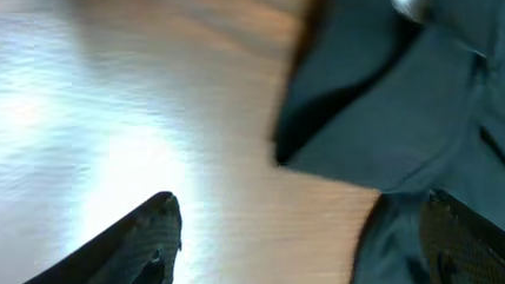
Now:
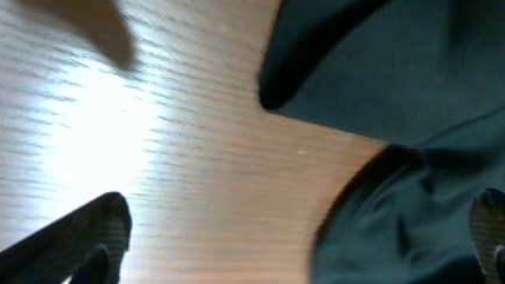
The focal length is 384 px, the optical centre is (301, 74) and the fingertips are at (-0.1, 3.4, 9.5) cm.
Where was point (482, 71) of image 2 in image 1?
[429, 128]
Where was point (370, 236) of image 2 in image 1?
[390, 275]
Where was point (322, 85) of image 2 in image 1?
[321, 145]
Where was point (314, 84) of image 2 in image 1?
[315, 145]
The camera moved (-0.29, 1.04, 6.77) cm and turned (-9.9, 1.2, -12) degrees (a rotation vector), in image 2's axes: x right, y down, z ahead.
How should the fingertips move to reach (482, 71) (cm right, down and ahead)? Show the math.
Same point in image 1: (429, 128)
Lens distortion: small
Corrected for the turn = (429, 128) rotated by (9.9, -1.2, 12) degrees = (411, 86)
Disparity in x = 411 - 482 = -71 px
Pixels from centre = 411 - 301 = 110 px
Depth = (focal length * move right - pixels from centre * move ahead) / disparity = (384 * (-0.29) - 110 * 6.77) / (-71) = (-111.36 - 744.7) / (-71) = -856.06 / (-71) = 12.1 cm
Right of the camera = (x - centre x) * depth / focal length = (482 - 301) * 12.1 / 384 = 5.7 cm
Down from the camera = (y - centre y) * depth / focal length = (71 - 74) * 12.1 / 384 = -0.1 cm
Offset = (right, down, depth) - fingertips = (5.7, -0.1, 12.1) - (-0.1, 3.4, 9.5) = (5.8, -3.5, 2.6) cm
Would closing now pinch that exact spot? no
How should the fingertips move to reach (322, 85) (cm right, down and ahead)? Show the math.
Same point in image 1: (321, 145)
Lens distortion: too large to triangulate
Depth ~ 12.3 cm
Right of the camera = (x - centre x) * depth / focal length = (322 - 301) * 12.3 / 384 = 0.7 cm
Down from the camera = (y - centre y) * depth / focal length = (85 - 74) * 12.3 / 384 = 0.4 cm
Offset = (right, down, depth) - fingertips = (0.7, 0.4, 12.3) - (-0.1, 3.4, 9.5) = (0.8, -3.0, 2.8) cm
Would closing now pinch that exact spot? no
